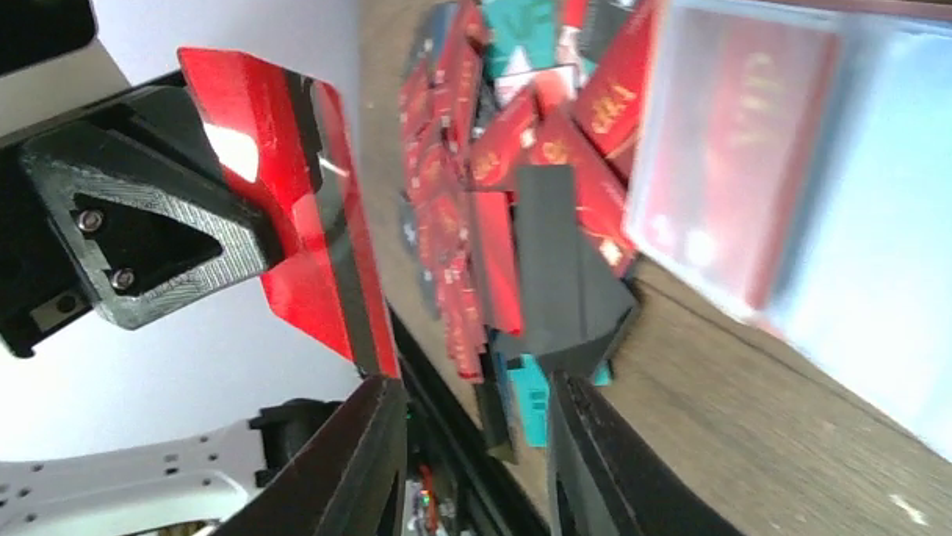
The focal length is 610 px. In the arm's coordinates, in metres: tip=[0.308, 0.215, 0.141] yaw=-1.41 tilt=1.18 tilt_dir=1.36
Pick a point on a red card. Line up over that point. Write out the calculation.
Red card: at (561, 143)
Going straight down, the gripper lands at: (947, 317)
Offset right in the picture ≈ -0.175 m
Offset up in the picture ≈ 0.038 m
Picture right, in the arm's axes = (cos(yaw), sin(yaw)) = (cos(-1.41), sin(-1.41)) = (0.160, -0.987)
Picture up, in the arm's axes = (-sin(yaw), cos(yaw)) = (0.987, 0.160)
Move = offset right × picture right + offset up × picture up = -0.175 × (0.160, -0.987) + 0.038 × (0.987, 0.160) = (0.010, 0.179) m
Target = tip + move = (0.308, 0.215) + (0.010, 0.179) = (0.318, 0.394) m
Length of the move = √(0.010² + 0.179²) = 0.179 m
Already lined up (within 0.02 m)? 0.179 ≥ 0.02, so no
